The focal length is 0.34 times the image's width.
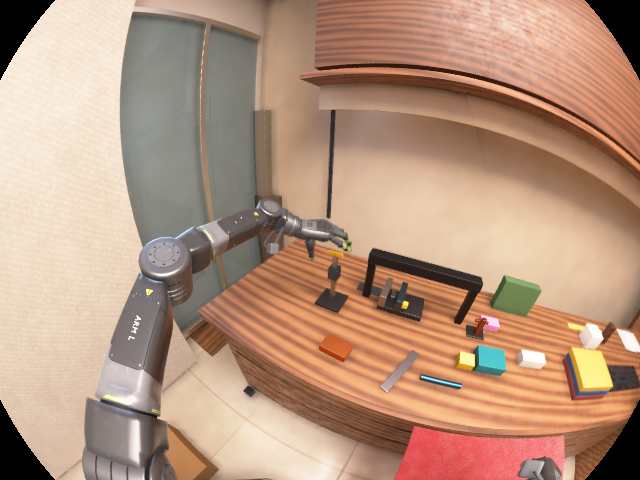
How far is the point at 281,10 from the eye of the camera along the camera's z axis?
98.5cm

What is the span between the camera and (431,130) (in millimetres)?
1010

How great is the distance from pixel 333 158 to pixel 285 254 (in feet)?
2.198

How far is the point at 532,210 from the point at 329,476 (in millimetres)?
1859

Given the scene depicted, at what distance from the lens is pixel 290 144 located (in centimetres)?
148.3

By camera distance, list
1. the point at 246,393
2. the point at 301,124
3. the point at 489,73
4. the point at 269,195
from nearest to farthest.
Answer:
the point at 489,73, the point at 246,393, the point at 301,124, the point at 269,195

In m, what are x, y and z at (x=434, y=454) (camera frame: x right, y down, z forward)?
(0.275, 0.514, 0.276)

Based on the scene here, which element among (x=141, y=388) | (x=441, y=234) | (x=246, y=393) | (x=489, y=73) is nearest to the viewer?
(x=141, y=388)

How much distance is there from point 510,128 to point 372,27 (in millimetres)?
740

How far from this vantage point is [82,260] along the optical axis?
0.470 meters

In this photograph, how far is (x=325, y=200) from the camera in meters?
1.538

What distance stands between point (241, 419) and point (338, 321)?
91.2 cm

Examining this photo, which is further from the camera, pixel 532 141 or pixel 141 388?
pixel 532 141

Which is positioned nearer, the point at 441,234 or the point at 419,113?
the point at 419,113

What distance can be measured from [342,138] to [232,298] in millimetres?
1136

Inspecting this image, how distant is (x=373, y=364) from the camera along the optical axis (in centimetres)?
56.3

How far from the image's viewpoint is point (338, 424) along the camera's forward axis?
714 millimetres

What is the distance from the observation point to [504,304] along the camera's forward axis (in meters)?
0.687

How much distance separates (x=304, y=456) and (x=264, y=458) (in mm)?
211

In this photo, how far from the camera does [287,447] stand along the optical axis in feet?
2.474

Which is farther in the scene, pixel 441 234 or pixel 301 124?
pixel 301 124

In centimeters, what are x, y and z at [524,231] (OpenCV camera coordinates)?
(127.7, -5.3, 91.4)

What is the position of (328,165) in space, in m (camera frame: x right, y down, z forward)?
(0.058, -0.510, 1.415)
